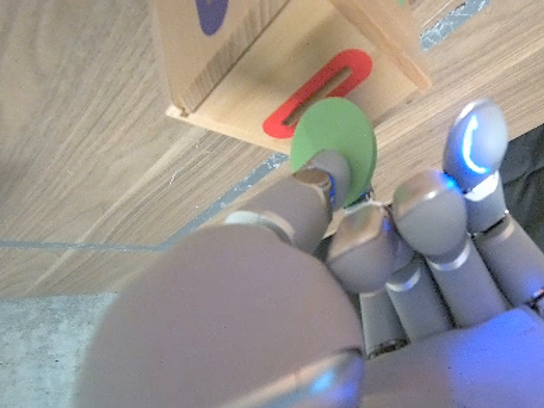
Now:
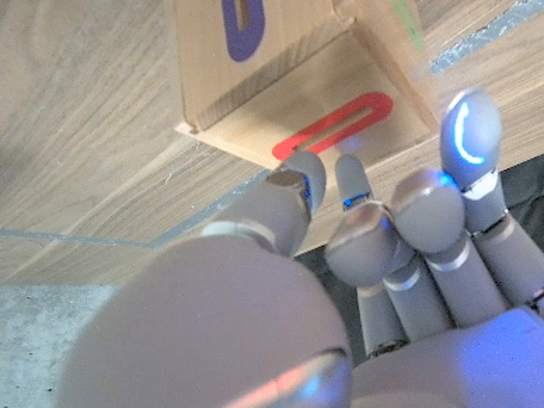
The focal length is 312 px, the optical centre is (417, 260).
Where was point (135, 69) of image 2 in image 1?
[133, 73]
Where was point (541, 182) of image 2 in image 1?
[535, 156]
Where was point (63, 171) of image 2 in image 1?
[74, 179]
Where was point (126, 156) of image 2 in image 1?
[131, 160]
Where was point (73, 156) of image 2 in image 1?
[82, 163]
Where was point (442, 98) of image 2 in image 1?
[428, 79]
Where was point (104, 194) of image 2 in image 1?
[113, 199]
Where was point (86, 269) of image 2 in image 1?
[100, 277]
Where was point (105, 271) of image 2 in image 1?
[118, 277]
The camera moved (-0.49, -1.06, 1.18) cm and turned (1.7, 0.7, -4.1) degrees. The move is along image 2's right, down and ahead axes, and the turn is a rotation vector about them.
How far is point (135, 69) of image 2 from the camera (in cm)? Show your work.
In image 1: (133, 73)
Lens distortion: small, but non-square pixels can throw off triangulation
Estimated depth ≈ 19.1 cm
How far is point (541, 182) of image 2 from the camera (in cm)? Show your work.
In image 1: (535, 156)
Lens distortion: small, but non-square pixels can throw off triangulation
Estimated depth ≈ 50.4 cm
